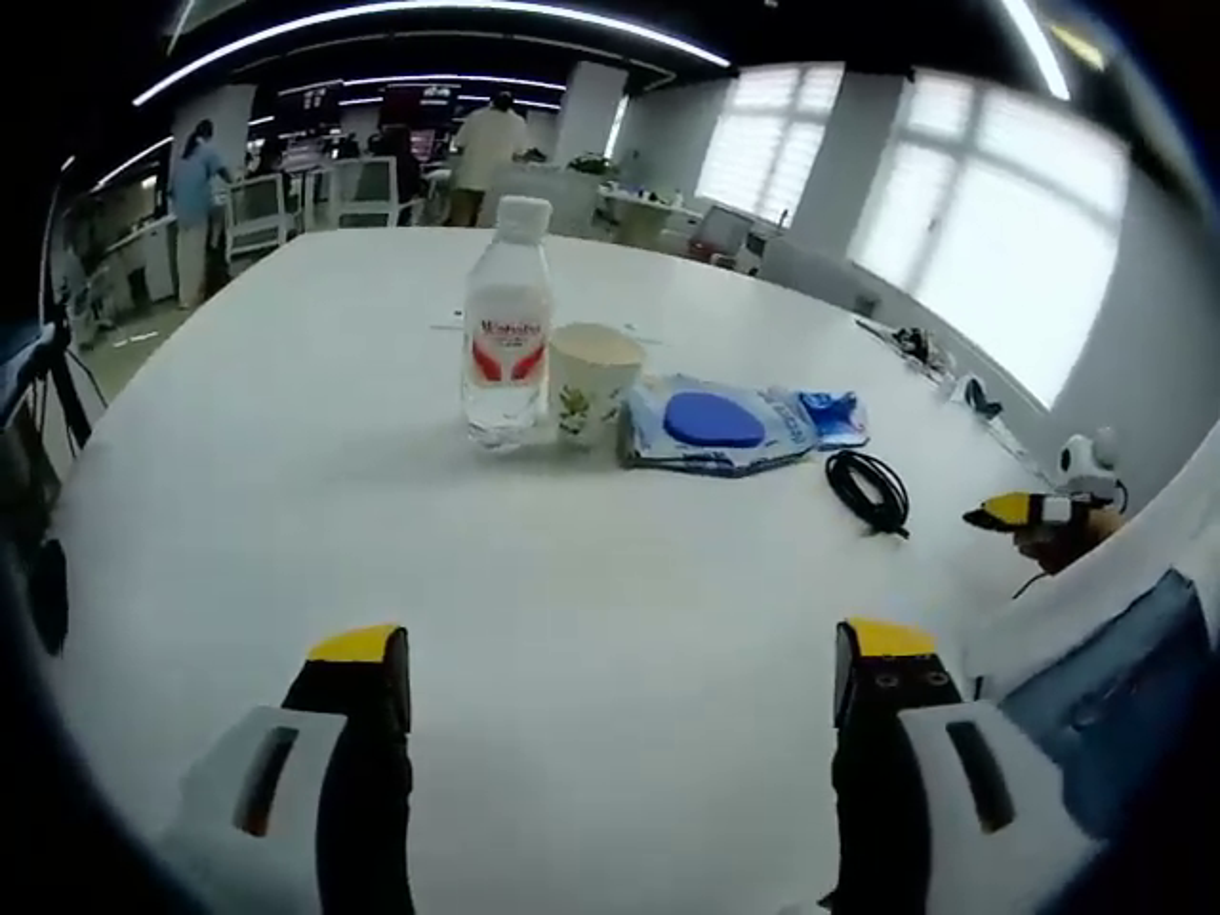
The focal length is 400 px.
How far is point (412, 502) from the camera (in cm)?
23.3
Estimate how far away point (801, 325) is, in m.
0.841
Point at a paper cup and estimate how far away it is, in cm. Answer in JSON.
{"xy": [597, 382], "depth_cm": 27.0}
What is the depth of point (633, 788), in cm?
14.0
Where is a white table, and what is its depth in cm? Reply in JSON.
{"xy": [284, 496], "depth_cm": 19.9}
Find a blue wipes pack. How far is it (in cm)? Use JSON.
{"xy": [723, 426], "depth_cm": 37.1}
